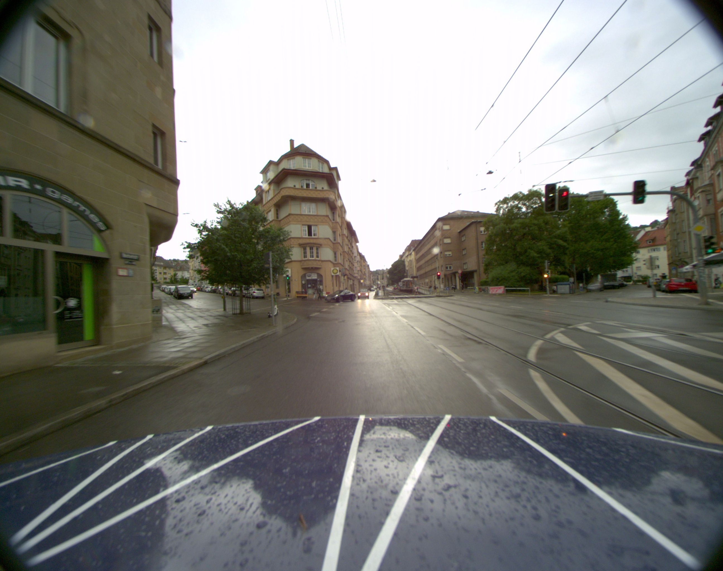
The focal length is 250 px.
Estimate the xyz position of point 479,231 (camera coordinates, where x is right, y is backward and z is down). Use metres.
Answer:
(24.44, -53.43, -11.97)

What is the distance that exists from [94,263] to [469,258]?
198ft

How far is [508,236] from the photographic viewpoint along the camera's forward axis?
38.0m

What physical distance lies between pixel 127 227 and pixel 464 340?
389 inches

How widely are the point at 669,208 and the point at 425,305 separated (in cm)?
7078

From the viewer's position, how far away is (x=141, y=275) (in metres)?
7.15

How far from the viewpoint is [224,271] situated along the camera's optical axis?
13.6 m

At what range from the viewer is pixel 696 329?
24.9ft

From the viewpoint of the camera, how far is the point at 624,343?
6279 mm

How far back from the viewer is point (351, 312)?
55.0 feet

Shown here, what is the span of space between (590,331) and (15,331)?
1372cm

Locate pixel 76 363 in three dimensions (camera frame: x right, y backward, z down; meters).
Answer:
(-6.23, -5.53, 1.64)

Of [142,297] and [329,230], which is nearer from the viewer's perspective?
[142,297]

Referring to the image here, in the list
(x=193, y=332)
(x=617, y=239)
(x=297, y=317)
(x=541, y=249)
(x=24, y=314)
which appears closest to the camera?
(x=24, y=314)

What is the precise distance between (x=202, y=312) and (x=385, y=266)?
31.1 meters

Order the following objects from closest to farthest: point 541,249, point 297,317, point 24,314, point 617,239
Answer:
point 24,314, point 297,317, point 541,249, point 617,239

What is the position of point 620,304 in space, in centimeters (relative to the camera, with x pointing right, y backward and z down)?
(1502, -1483, 94)

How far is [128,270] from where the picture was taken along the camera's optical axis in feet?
22.3

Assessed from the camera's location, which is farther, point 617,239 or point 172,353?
point 617,239

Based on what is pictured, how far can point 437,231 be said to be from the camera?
6881cm

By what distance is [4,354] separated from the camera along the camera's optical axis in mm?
4479

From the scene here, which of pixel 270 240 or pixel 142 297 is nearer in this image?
pixel 142 297

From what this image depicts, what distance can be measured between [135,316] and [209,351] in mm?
2422
